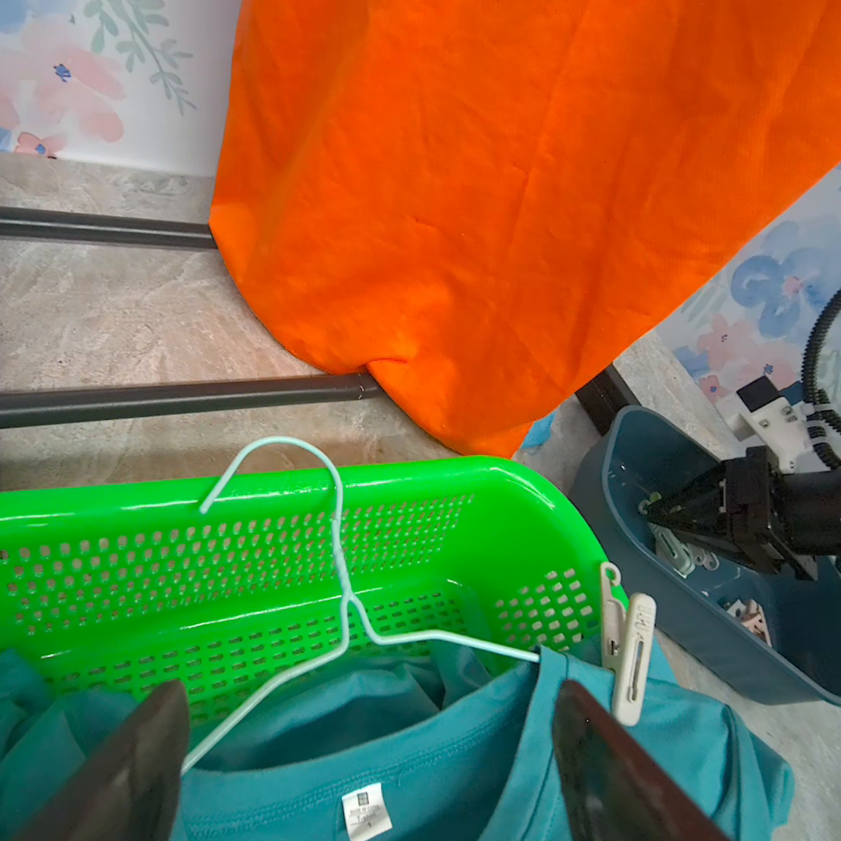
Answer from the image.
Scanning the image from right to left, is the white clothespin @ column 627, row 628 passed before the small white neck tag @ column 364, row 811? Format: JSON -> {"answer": "yes"}
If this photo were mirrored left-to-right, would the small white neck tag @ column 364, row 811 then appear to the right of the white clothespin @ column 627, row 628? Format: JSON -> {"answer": "yes"}
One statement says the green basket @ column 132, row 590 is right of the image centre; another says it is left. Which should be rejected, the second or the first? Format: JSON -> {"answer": "the first"}
